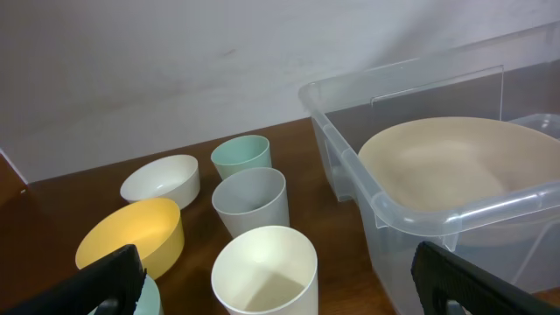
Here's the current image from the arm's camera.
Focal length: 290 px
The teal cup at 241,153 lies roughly 311mm from the fingertips.
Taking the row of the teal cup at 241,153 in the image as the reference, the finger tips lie below it.
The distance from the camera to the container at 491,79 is 393mm.
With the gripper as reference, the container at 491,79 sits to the right.
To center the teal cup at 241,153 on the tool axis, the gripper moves 55mm to the left and 98mm down.
